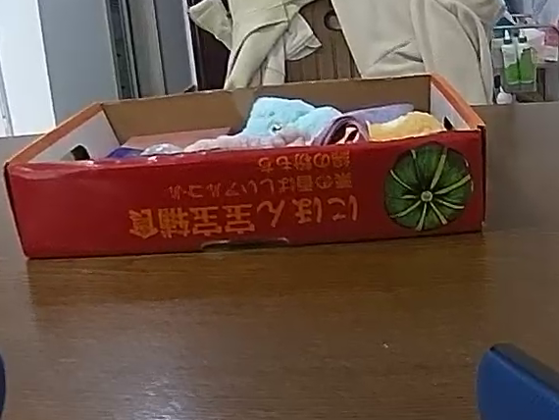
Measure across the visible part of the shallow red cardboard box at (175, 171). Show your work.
Real size ≈ 32.1 cm
Edges: (5, 185), (486, 148)
Size in pixels = √((486 - 5)² + (185 - 148)²) = 482 px
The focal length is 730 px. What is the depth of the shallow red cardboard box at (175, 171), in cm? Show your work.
Distance from the camera = focal length · real size / size in pixels = 730 · 32.1 / 482 = 48.6 cm
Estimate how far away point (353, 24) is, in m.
1.304
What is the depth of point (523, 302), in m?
0.366
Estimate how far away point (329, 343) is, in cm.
35.4
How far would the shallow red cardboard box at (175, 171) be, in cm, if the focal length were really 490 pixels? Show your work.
Distance from the camera = focal length · real size / size in pixels = 490 · 32.1 / 482 = 32.6 cm
